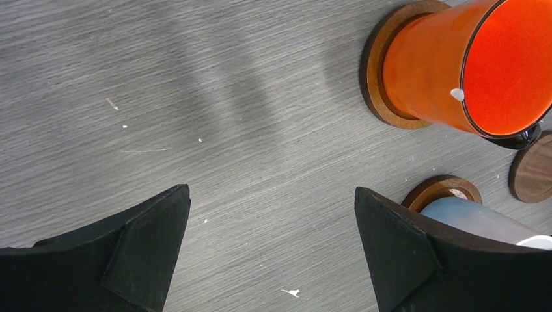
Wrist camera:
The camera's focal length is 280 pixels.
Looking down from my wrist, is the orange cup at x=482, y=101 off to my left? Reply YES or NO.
NO.
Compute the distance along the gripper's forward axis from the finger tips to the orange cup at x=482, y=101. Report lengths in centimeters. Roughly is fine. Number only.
8
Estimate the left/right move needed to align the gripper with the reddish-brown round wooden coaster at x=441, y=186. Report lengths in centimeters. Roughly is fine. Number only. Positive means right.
+18
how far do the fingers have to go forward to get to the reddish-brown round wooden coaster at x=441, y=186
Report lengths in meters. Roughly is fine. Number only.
0.08
